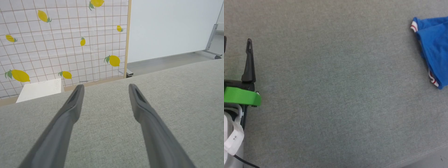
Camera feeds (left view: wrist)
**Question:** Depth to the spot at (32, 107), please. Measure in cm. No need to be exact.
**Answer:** 21 cm

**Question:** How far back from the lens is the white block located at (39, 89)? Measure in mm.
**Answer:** 615 mm

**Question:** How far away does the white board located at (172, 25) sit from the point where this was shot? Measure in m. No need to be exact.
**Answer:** 1.04 m

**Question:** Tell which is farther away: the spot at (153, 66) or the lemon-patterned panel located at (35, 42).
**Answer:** The spot at (153, 66)

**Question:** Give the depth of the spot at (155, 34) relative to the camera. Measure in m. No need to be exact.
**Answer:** 1.02 m

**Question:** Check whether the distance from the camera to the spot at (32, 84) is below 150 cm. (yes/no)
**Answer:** Yes

